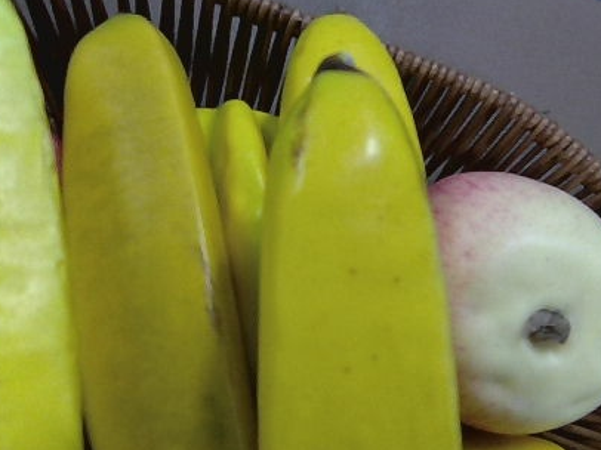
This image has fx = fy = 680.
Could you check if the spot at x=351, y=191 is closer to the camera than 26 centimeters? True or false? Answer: true
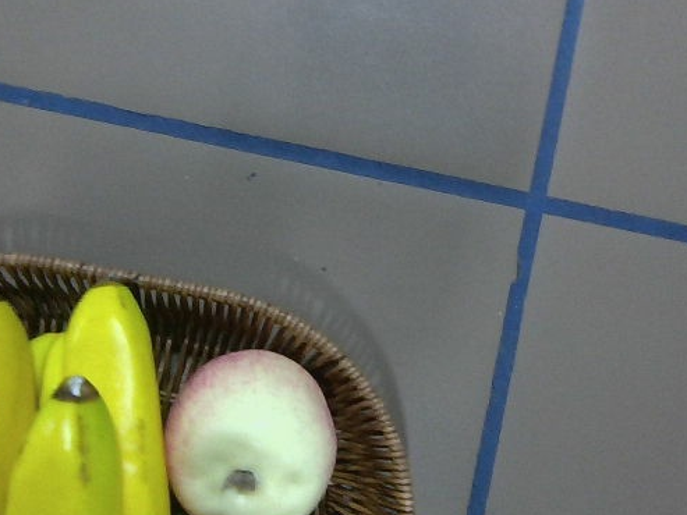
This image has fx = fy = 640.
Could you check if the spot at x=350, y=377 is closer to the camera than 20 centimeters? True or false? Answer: false
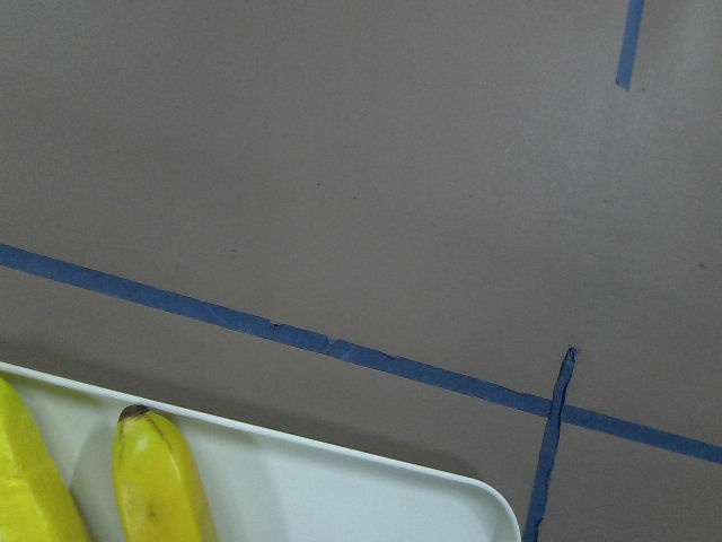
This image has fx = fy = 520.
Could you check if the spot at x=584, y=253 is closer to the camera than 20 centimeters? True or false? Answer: false
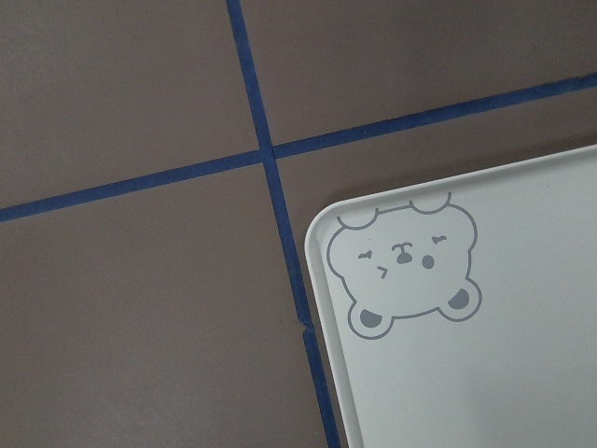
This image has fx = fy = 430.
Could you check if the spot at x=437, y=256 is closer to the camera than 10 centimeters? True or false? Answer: false
